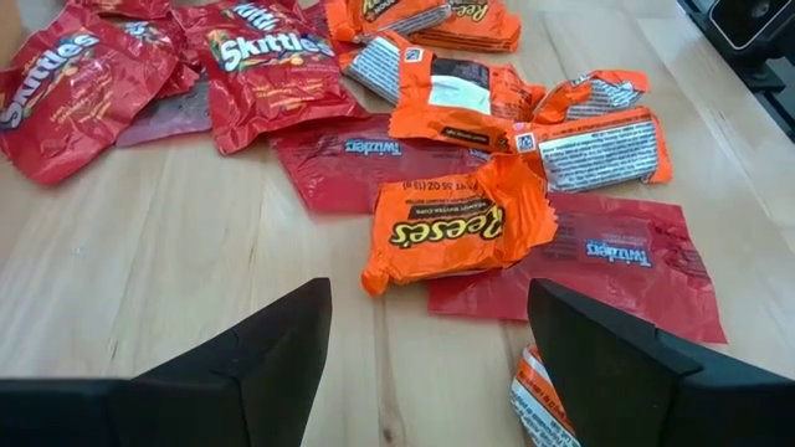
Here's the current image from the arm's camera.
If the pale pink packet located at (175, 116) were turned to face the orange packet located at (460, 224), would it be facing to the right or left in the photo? right
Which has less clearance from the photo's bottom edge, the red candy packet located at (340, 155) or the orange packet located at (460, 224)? the orange packet
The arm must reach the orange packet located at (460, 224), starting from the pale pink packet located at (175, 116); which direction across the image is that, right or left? right
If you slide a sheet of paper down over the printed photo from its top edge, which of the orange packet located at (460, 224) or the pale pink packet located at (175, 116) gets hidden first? the pale pink packet
